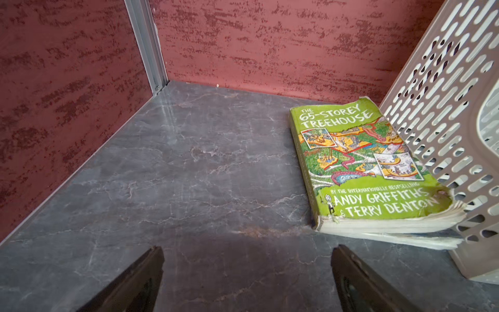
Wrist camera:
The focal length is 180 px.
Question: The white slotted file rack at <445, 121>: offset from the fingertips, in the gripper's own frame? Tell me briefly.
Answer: Shift 240 mm right, 26 mm up and 144 mm forward.

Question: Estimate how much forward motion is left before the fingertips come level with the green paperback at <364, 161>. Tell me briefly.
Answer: 125 mm or so.

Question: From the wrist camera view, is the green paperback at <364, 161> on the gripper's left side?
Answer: No

